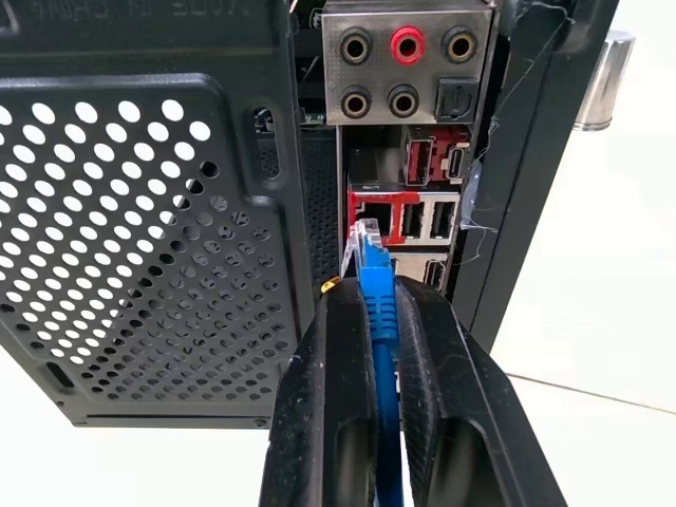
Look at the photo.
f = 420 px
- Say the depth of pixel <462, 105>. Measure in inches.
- 3.9 inches
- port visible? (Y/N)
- Y
